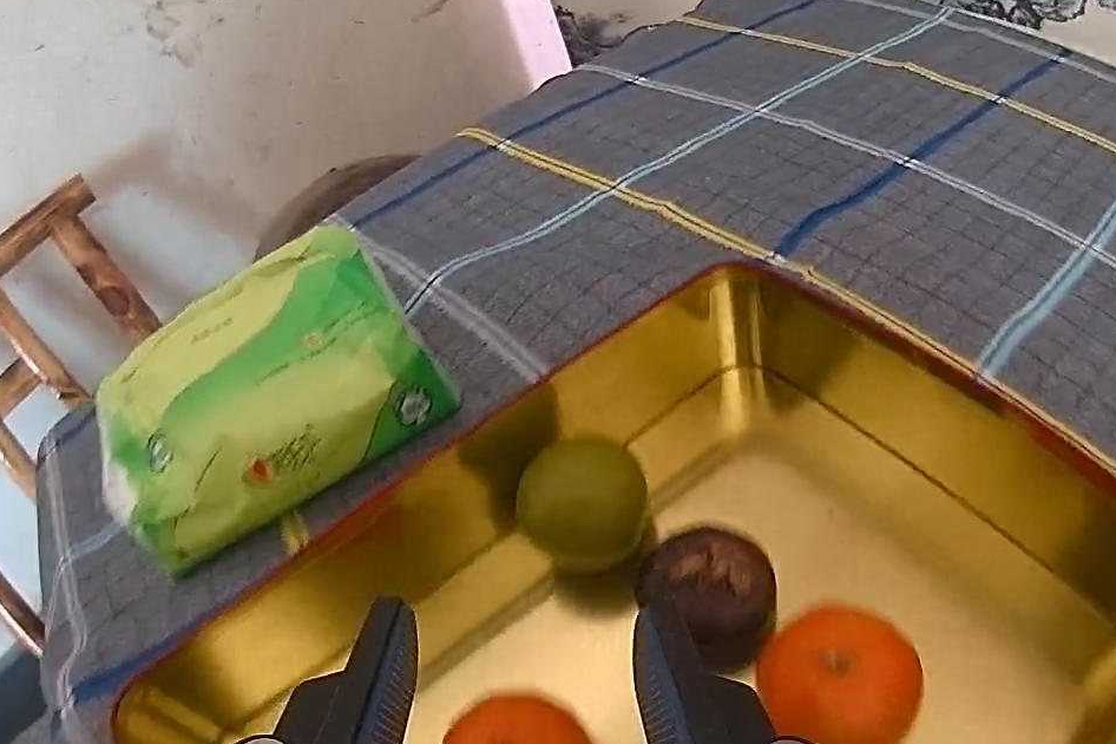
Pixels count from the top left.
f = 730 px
To grasp the green fruit at pixel [585, 488], what opening width is needed?
Answer:
37 millimeters
Determine whether the green fruit at pixel [585, 488] or the green tissue pack at pixel [290, 377] is closer to the camera.
Answer:
the green fruit
